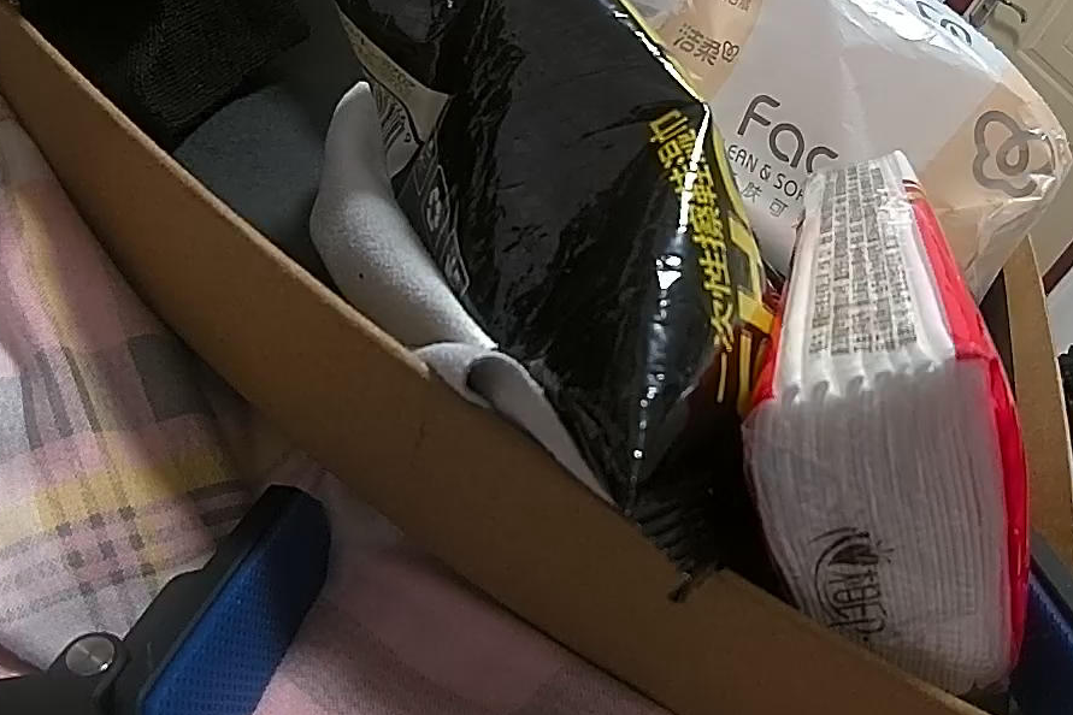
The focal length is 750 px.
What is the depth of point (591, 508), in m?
0.088
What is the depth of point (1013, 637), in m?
0.080
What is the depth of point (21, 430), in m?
0.082
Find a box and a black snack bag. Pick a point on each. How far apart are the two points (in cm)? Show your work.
Box: at (741, 665), depth ≈ 9.4 cm
Black snack bag: at (560, 170), depth ≈ 10.2 cm
Difference in the image plane ≈ 7.3 cm
Depth difference = 10.2 - 9.4 = 0.8 cm
Distance = √(difference in the image plane² + depth difference²) = √(7.3² + 0.8²) = 7.3 cm
